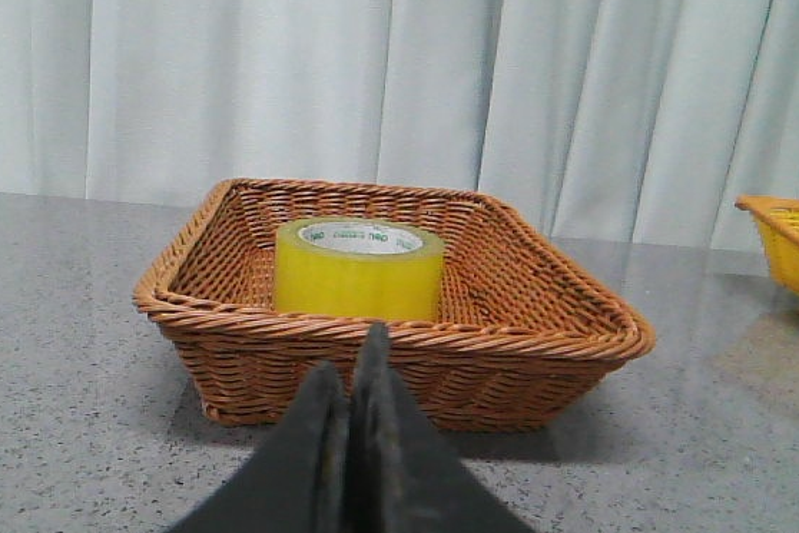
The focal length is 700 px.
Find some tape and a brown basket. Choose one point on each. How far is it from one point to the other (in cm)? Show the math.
Tape: pixel (340, 265), depth ≈ 40.9 cm
Brown basket: pixel (527, 333), depth ≈ 31.2 cm
Gap in the image plane ≈ 9.1 cm
Depth gap = 40.9 − 31.2 = 9.7 cm
Distance = √(gap in the image plane² + depth gap²) = √(9.1² + 9.7²) = 13.3 cm
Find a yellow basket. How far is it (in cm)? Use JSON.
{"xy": [785, 222], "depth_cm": 59.2}
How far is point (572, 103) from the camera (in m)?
0.774
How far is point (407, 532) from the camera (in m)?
0.070
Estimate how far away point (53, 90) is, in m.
0.742
